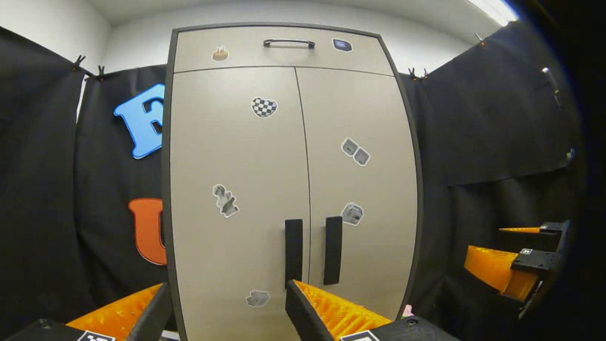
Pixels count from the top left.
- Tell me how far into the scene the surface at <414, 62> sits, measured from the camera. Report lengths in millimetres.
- 1601mm.
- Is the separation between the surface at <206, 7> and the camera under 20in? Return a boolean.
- False
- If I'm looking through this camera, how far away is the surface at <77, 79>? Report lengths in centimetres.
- 62.2cm.
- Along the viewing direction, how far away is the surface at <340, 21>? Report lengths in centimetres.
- 159.7cm.
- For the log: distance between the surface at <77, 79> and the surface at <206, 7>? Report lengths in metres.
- 1.353m.
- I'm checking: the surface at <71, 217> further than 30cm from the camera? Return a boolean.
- True
